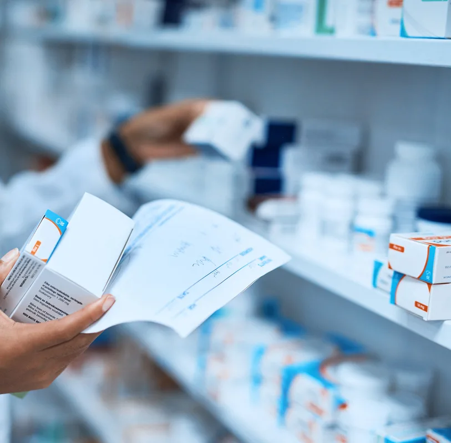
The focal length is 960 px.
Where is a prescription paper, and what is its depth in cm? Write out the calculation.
Position in the image: (185, 266)
Opposite edges: (85, 331), (261, 238)
Size in pixels = √((261 - 85)² + (331 - 238)²) = 199 px
True size ≈ 16.1 cm
Distance from the camera = focal length · true size / size in pixels = 960 · 16.1 / 199 = 77.7 cm
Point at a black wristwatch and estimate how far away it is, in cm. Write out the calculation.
Position in the image: (123, 153)
Opposite edges: (111, 132), (135, 172)
Size in pixels = √((135 - 111)² + (172 - 132)²) = 47 px
True size ≈ 5.7 cm
Distance from the camera = focal length · true size / size in pixels = 960 · 5.7 / 47 = 116.4 cm
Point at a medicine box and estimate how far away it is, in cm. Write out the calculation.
Position in the image: (77, 263)
Opposite edges: (34, 322), (117, 210)
Size in pixels = √((117 - 34)² + (322 - 210)²) = 139 px
True size ≈ 11.2 cm
Distance from the camera = focal length · true size / size in pixels = 960 · 11.2 / 139 = 77.4 cm
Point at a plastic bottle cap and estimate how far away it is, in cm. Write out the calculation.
Position in the image: (364, 376)
Opposite edges: (336, 372), (390, 380)
Size in pixels = √((390 - 336)² + (380 - 372)²) = 55 px
True size ≈ 5.1 cm
Distance from the camera = focal length · true size / size in pixels = 960 · 5.1 / 55 = 89.0 cm
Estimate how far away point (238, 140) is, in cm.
95.4
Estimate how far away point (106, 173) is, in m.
1.194
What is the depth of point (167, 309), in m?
0.742
